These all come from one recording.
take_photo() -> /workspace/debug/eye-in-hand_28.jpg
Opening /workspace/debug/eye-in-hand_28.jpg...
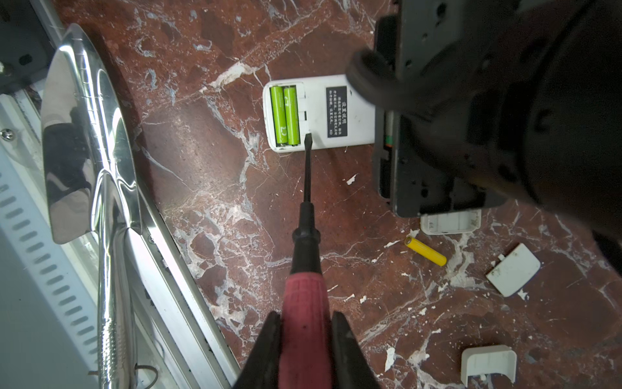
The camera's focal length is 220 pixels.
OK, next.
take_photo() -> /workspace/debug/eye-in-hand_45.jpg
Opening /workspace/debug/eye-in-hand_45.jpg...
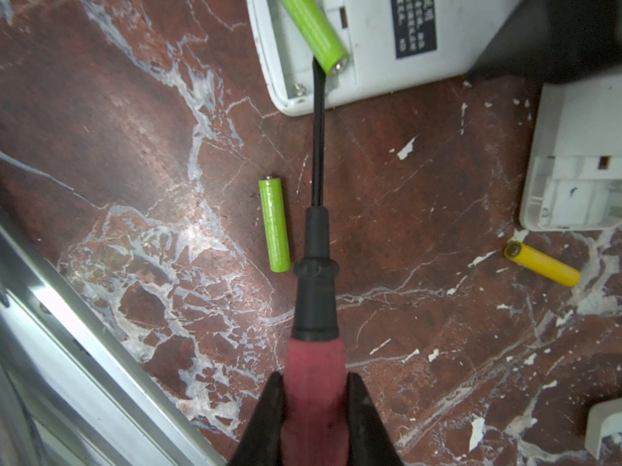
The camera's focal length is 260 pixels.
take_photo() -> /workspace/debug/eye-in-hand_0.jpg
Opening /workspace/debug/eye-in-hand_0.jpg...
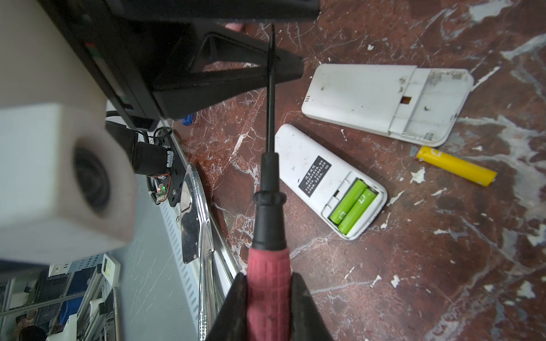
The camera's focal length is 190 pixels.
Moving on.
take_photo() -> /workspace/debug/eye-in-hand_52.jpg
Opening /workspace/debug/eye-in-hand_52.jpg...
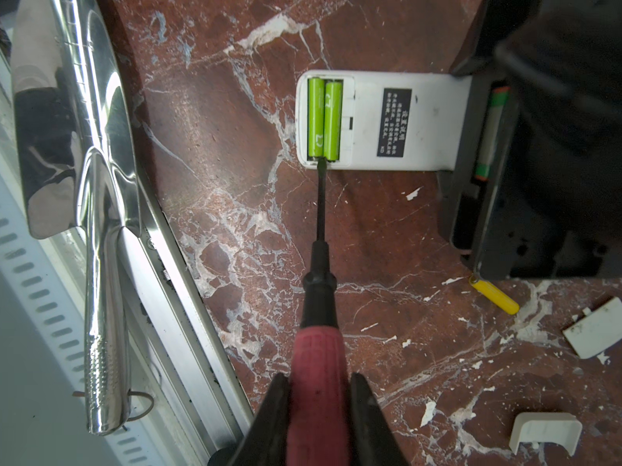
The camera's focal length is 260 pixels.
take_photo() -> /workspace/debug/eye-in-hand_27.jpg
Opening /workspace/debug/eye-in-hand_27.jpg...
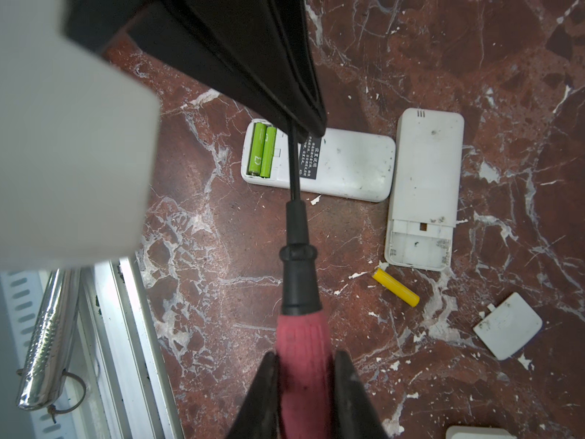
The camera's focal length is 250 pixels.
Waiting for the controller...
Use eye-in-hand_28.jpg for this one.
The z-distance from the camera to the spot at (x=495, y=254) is 23.0 centimetres.
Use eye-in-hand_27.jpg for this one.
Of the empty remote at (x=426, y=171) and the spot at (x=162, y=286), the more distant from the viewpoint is the spot at (x=162, y=286).
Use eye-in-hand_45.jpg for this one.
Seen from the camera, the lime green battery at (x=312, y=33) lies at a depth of 10.0 centimetres.
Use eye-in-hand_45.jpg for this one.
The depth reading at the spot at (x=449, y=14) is 10.4 centimetres.
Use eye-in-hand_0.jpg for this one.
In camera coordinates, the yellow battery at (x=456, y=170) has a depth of 13.7 centimetres.
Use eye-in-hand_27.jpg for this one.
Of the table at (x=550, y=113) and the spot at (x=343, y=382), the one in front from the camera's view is the spot at (x=343, y=382).
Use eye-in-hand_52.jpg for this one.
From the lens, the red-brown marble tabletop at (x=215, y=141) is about 18.6 centimetres away.
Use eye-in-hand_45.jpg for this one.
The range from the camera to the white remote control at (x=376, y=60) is 10.5 centimetres.
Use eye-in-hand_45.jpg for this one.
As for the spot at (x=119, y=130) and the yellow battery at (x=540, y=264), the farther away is the yellow battery at (x=540, y=264).
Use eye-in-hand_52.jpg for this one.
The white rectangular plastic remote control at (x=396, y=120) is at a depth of 16.0 centimetres.
